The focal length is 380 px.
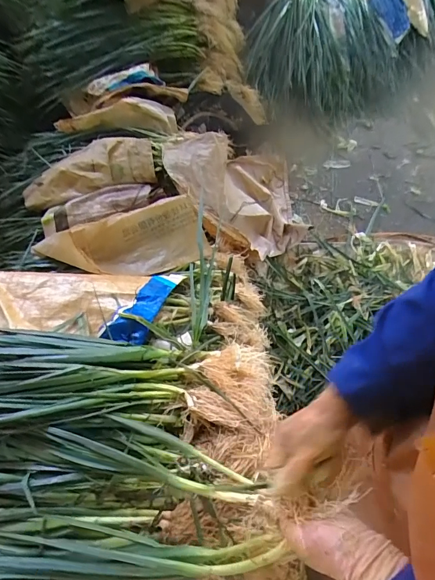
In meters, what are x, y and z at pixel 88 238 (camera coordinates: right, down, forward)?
(-0.344, -0.137, 1.016)

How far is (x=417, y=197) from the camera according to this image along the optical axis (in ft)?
5.583

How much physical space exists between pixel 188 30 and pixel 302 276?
935 mm

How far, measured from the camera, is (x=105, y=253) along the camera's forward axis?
41.07 inches

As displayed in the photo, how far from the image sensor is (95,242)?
1026mm

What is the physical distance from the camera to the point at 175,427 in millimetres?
673

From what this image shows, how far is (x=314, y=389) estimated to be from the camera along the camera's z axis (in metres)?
1.259

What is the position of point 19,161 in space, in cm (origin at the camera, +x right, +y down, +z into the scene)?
(-70.1, -45.4, 135.3)

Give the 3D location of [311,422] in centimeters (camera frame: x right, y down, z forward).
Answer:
(10.8, 15.3, 44.1)

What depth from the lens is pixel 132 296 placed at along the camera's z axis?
0.857 m

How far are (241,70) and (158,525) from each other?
1.592 metres

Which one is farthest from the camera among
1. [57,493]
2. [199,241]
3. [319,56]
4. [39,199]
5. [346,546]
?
[319,56]

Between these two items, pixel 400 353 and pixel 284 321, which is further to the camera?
pixel 284 321

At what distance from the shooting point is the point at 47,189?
123.8 cm

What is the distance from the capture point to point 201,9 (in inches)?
49.09

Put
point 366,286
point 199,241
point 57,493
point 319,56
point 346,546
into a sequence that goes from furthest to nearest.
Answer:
point 319,56 → point 366,286 → point 199,241 → point 57,493 → point 346,546

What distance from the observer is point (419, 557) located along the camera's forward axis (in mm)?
274

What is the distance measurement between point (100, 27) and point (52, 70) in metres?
0.221

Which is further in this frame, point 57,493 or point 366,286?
point 366,286

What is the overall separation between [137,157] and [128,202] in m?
0.144

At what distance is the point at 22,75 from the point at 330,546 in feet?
5.262

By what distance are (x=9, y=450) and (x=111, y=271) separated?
0.470m

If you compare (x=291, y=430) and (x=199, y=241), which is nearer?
(x=291, y=430)
